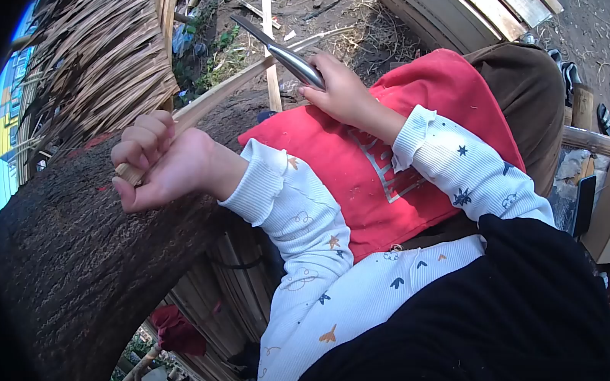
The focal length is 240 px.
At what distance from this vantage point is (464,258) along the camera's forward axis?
8.86 inches

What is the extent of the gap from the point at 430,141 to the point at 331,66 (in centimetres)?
16.6

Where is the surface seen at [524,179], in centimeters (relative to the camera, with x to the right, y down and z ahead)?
(27.1, -1.1, 19.8)

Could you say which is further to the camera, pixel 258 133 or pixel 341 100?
pixel 258 133

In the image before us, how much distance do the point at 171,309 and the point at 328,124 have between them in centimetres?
98.0

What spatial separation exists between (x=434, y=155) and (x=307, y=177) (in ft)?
0.548

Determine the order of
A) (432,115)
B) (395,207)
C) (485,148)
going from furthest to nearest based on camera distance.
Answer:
(395,207)
(432,115)
(485,148)

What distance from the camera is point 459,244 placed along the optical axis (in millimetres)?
255

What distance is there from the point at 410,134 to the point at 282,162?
162mm

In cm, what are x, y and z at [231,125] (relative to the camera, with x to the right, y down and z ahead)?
(-15.7, -13.3, 46.7)

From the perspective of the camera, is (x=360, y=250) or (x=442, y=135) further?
(x=360, y=250)

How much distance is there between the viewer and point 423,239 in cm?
35.5

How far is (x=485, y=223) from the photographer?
8.49 inches

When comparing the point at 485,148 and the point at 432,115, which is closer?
the point at 485,148

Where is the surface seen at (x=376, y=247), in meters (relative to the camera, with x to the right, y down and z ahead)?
(0.119, 0.098, 0.379)

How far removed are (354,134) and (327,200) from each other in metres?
0.114

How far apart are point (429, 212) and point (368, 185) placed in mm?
118

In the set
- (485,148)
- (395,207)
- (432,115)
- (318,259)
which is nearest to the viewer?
(485,148)

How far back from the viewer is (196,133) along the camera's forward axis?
0.662 ft

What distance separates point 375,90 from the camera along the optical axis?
37.0 cm

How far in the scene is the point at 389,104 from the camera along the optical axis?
12.96 inches

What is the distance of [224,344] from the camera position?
30.04 inches

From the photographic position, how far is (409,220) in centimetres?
36.4
